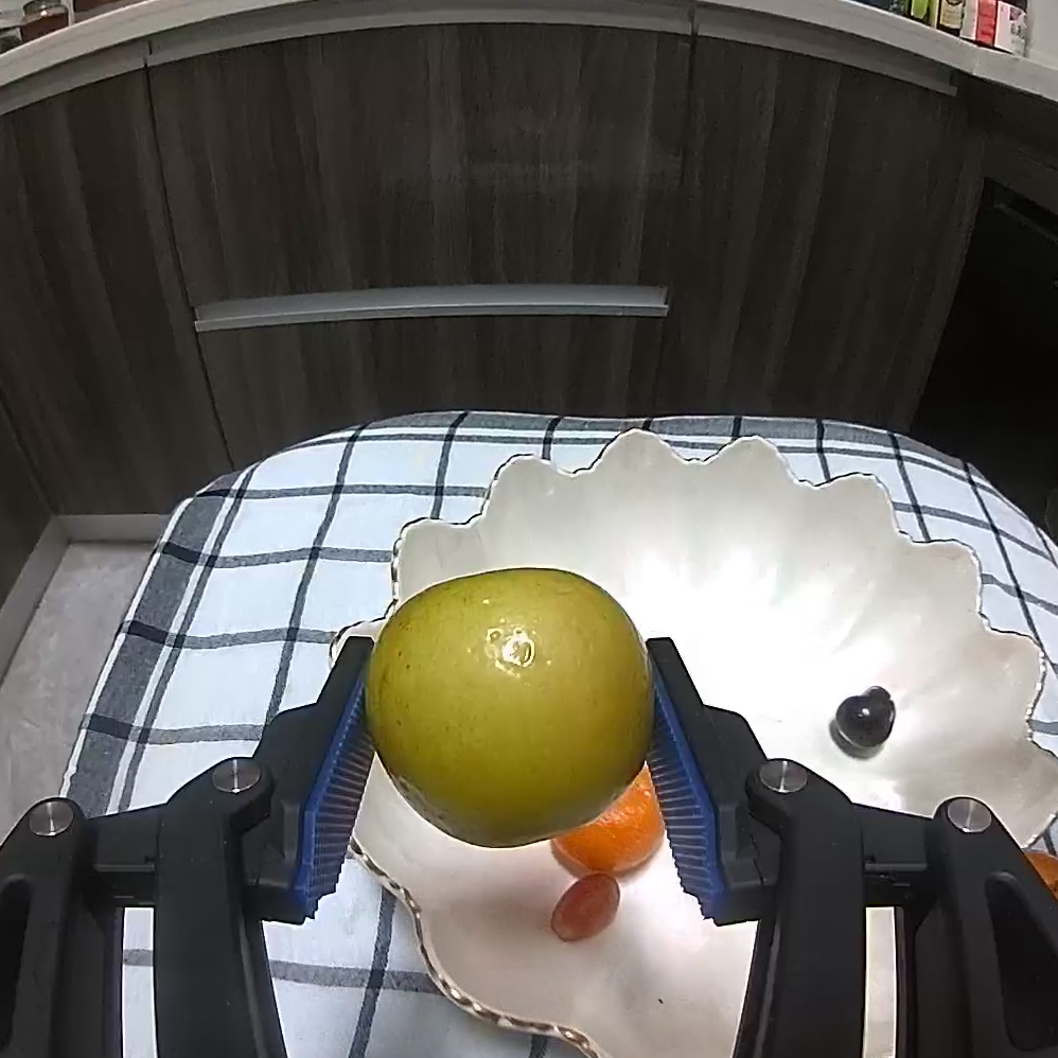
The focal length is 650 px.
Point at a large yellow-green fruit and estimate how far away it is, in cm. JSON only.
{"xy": [506, 682], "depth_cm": 8.5}
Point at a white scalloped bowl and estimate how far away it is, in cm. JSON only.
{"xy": [794, 596], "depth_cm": 29.9}
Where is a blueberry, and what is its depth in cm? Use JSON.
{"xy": [860, 725], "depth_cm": 23.5}
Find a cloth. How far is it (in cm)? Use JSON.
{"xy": [277, 558], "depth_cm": 33.6}
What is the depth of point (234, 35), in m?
0.51
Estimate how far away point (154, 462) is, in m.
0.87
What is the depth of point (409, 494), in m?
0.38
